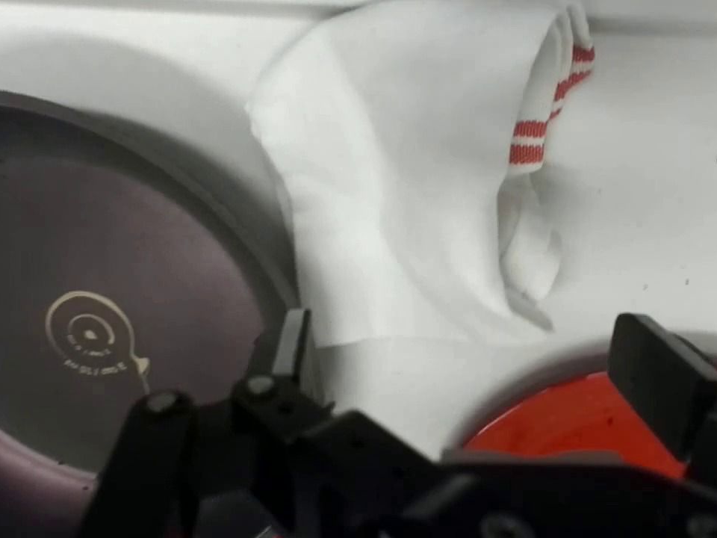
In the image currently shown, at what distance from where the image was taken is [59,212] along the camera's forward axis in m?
0.318

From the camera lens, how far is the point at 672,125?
10.60 inches

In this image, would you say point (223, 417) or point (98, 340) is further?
point (98, 340)

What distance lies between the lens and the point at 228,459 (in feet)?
0.340

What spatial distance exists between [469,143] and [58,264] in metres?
0.252

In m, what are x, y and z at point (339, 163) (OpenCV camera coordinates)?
(-0.010, -0.057, 0.297)

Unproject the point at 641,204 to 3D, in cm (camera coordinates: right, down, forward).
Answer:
(14.7, -3.4, 28.6)

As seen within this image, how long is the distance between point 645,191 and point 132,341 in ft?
1.020

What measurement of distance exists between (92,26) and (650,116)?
28.3 cm

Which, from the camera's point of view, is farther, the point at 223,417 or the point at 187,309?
the point at 187,309

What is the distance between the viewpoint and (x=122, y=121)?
0.296 metres

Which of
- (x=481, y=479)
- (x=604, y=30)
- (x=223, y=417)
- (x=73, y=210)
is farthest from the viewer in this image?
(x=73, y=210)

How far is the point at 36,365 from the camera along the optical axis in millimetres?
361

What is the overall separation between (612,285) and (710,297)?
5.5cm

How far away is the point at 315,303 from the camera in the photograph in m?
0.326

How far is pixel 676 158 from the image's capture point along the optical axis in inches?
10.80

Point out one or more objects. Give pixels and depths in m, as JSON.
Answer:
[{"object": "towel", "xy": [393, 164], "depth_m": 0.295}, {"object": "pan", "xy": [101, 253], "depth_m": 0.326}]

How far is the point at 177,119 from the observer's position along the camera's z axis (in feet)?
0.964
